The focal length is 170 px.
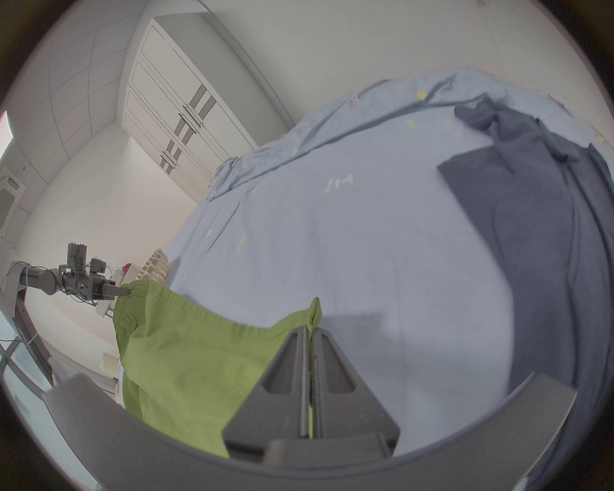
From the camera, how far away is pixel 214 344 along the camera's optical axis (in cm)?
15.6

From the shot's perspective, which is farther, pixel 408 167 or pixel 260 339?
pixel 408 167

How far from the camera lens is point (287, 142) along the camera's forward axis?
1.636ft

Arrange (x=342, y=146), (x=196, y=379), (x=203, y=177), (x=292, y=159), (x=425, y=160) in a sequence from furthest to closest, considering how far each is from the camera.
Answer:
(x=203, y=177) → (x=292, y=159) → (x=342, y=146) → (x=425, y=160) → (x=196, y=379)

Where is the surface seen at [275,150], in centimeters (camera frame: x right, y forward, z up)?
(-10.8, 53.6, 33.7)

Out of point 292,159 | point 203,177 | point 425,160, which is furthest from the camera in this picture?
point 203,177

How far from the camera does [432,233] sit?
4.94 inches

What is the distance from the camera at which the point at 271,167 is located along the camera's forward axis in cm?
52.7

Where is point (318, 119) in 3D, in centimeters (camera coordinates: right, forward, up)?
(3.8, 45.8, 40.7)

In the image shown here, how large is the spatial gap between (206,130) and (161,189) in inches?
48.96

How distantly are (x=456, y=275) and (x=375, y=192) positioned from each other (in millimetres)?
137

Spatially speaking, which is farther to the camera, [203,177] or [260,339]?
[203,177]

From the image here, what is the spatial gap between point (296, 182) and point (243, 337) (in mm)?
298

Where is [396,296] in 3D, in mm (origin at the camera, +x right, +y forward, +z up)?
(68, 114, -39)

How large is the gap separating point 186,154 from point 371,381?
199.6cm

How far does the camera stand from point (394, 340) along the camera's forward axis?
0.096m

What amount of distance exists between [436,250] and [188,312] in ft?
1.027

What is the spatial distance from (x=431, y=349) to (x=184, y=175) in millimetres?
2288

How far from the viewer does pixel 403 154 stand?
0.706 feet

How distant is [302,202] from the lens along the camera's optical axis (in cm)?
27.1

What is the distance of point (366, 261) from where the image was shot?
0.146m

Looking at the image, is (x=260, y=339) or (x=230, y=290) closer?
(x=260, y=339)

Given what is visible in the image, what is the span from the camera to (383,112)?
32.5 cm
